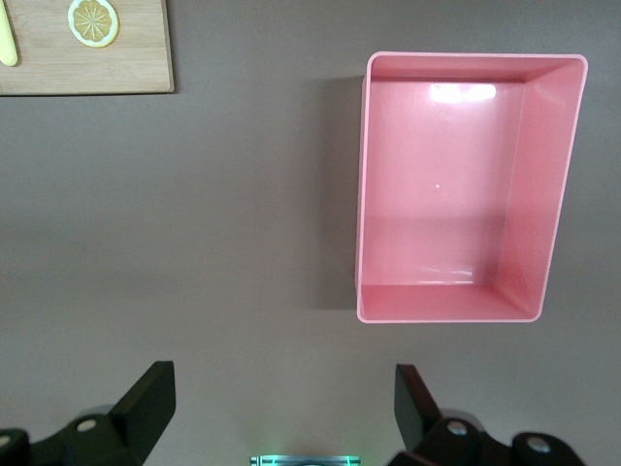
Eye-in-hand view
Q: farther from camera: point (561, 218) than point (572, 445)? Yes or no?
A: No
Q: Compute the depth of point (184, 228) in camera coordinates. Round it.
A: Around 55cm
Q: what's the real distance point (513, 373) to point (572, 445)
Round it.
A: Around 20cm
Q: Range to point (70, 399)? Round it.
A: Around 62cm
